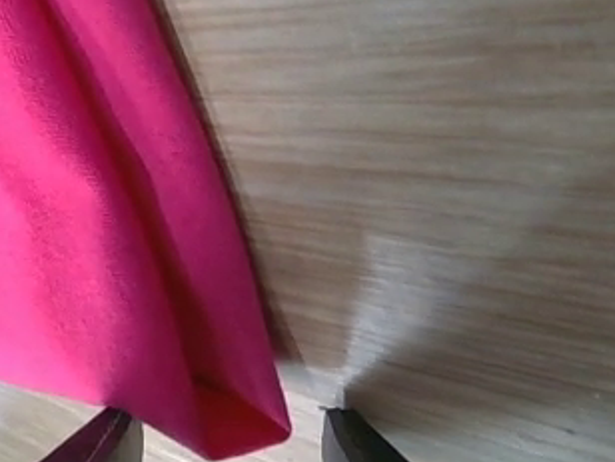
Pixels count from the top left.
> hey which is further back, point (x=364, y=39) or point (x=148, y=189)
Point (x=148, y=189)
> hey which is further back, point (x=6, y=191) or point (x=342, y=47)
Point (x=6, y=191)
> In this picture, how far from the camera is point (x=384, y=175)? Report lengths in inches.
4.0 in
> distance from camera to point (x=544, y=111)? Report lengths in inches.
3.3 in
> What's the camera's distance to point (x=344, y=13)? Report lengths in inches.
3.5 in
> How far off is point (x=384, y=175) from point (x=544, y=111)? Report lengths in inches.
0.9 in
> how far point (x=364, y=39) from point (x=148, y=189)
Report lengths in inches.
1.9 in
